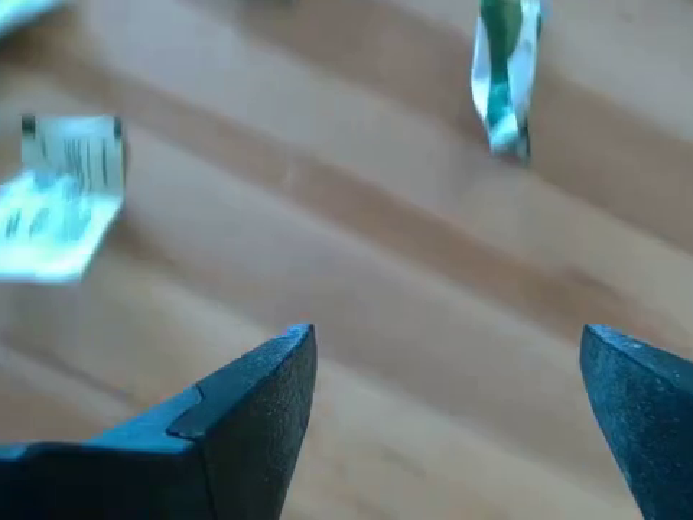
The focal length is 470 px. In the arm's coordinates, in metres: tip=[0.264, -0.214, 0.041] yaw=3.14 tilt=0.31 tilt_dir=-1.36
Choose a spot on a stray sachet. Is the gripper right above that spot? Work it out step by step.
Stray sachet: pixel (38, 231)
Going straight down, the gripper lands at: (450, 306)
Gap right in the image ≈ -0.127 m
Gap up in the image ≈ 0.026 m
Image right, in the arm's axes = (cos(yaw), sin(yaw)) = (cos(3.14), sin(3.14)) = (-1.000, 0.002)
Image up, in the arm's axes = (-sin(yaw), cos(yaw)) = (-0.002, -1.000)
Move = gap right × image right + gap up × image up = -0.127 × (-1.000, 0.002) + 0.026 × (-0.002, -1.000) = (0.127, -0.026) m
Target = tip + move = (0.264, -0.214) + (0.127, -0.026) = (0.391, -0.240) m
Length of the move = √(0.127² + (-0.026)²) = 0.130 m
Lined up (within 0.02 m)? 0.130 ≥ 0.02, so no
